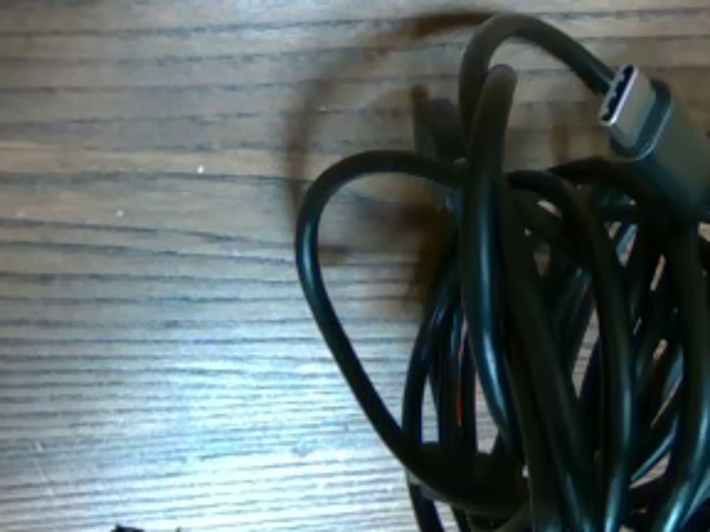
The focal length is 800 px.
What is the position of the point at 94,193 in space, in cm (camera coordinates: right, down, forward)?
(-5.3, -1.5, 17.8)

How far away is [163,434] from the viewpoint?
0.207m

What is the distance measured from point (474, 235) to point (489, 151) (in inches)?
0.63

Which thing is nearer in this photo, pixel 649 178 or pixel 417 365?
pixel 649 178

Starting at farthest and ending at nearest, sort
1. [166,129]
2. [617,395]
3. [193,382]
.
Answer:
[193,382] → [166,129] → [617,395]

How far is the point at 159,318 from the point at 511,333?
0.093 meters

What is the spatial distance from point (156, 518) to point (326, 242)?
88 millimetres

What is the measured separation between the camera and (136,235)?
0.183m

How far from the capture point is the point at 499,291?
133 mm

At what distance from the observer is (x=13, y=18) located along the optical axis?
6.35 inches

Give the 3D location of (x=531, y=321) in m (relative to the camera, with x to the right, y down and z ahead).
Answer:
(0.029, 0.009, 0.129)

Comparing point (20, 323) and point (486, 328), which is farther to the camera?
point (20, 323)

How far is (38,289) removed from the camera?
18.5 cm

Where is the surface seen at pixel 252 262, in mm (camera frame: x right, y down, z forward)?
(-23, -1, 191)

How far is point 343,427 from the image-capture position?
216mm

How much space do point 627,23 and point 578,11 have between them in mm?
13

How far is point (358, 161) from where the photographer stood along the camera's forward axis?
18.0cm

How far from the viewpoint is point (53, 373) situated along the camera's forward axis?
0.194 m

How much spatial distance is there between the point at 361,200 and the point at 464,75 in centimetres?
3.8

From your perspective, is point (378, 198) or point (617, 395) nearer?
point (617, 395)

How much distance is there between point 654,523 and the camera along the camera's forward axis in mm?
127

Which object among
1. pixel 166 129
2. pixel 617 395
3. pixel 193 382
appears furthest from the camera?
pixel 193 382

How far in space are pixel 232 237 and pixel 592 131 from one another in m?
0.089
